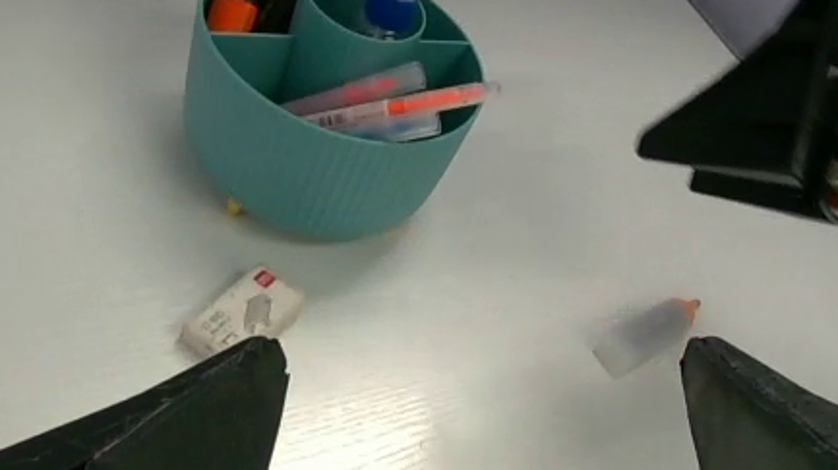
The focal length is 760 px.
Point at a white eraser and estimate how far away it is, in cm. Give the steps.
Location: (262, 306)
Edge pixels: (202, 354), (285, 285)
Span in the image = √((285 - 202)² + (354 - 285)²) = 108 px
Actual span ≈ 5.2 cm
Depth = focal length · actual span / span in the image = 760 · 5.2 / 108 = 36.6 cm
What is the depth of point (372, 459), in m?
0.358
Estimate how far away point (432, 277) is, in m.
0.441
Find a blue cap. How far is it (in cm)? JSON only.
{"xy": [391, 4], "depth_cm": 36.2}
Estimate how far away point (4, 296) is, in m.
0.328
